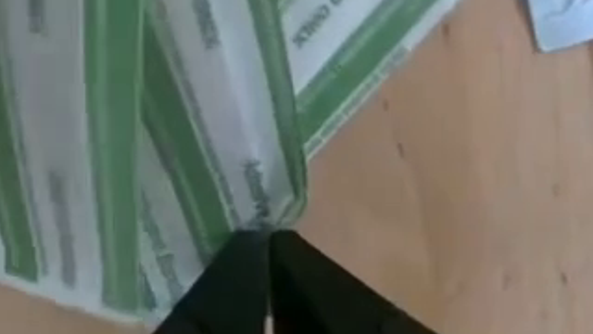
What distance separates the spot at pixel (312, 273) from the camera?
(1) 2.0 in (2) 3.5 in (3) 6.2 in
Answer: 2
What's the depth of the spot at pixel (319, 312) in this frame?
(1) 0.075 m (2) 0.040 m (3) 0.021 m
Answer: 1
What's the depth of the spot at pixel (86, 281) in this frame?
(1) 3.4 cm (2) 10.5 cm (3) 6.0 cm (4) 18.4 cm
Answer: 2
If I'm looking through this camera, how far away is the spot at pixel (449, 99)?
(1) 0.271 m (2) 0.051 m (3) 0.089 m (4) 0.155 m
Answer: 3
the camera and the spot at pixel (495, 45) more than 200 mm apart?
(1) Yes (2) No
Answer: 2
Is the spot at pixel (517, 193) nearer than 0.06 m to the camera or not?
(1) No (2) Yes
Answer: 1
